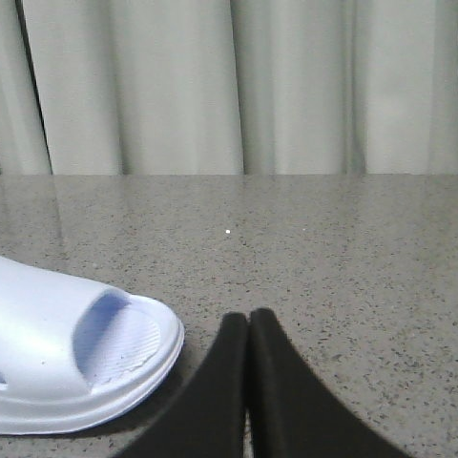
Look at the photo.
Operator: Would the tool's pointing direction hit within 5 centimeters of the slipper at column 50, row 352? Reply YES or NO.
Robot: NO
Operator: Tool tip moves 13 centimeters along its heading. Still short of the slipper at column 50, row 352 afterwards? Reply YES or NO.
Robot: NO
